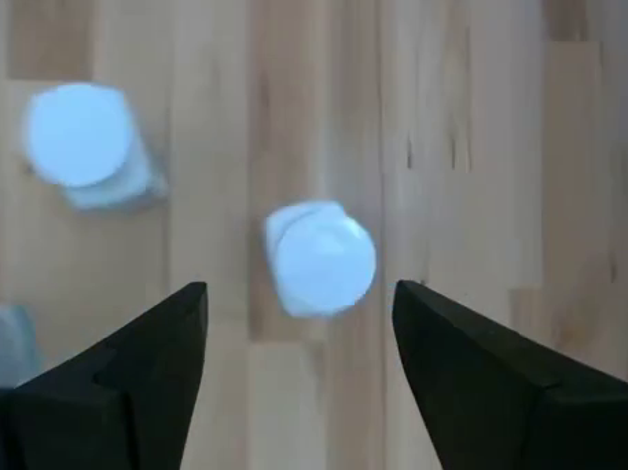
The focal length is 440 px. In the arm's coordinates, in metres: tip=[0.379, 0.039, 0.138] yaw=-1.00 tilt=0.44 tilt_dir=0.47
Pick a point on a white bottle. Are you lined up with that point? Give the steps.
White bottle: at (318, 242)
Where the gripper would land: (282, 287)
Error right in the image ≈ 0.014 m
Error up in the image ≈ 0.018 m
Image right, in the arm's axes = (cos(yaw), sin(yaw)) = (cos(-1.00), sin(-1.00)) = (0.540, -0.841)
Image up, in the arm's axes = (-sin(yaw), cos(yaw)) = (0.841, 0.540)
Move = error right × image right + error up × image up = 0.014 × (0.540, -0.841) + 0.018 × (0.841, 0.540) = (0.023, -0.002) m
Target = tip + move = (0.379, 0.039) + (0.023, -0.002) = (0.402, 0.037) m
Length of the move = √(0.023² + (-0.002)²) = 0.023 m
Lined up (within 0.02 m)? 0.023 ≥ 0.02, so no
